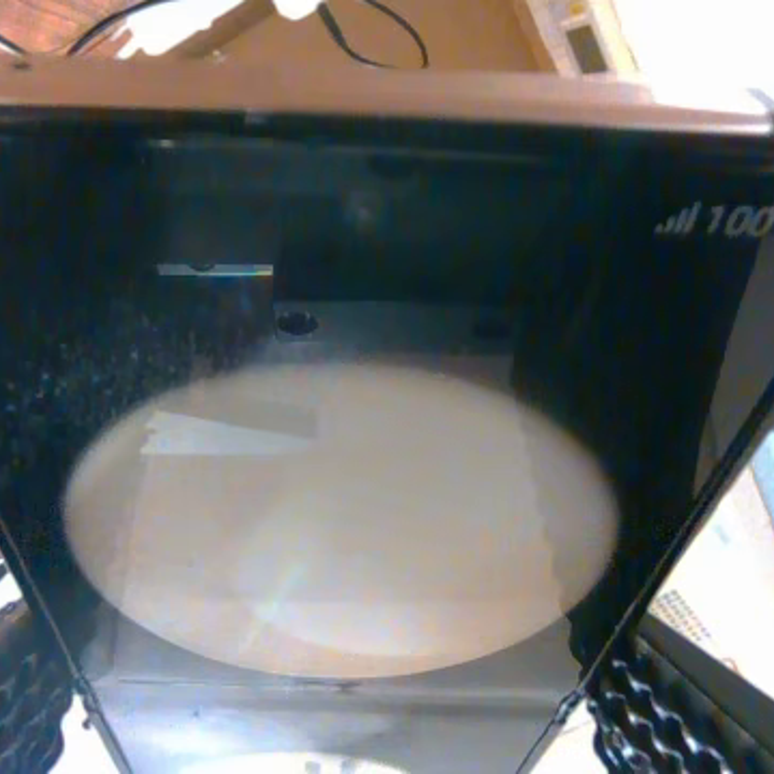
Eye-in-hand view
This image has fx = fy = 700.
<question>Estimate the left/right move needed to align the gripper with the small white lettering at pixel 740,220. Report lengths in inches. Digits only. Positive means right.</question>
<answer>1.2</answer>
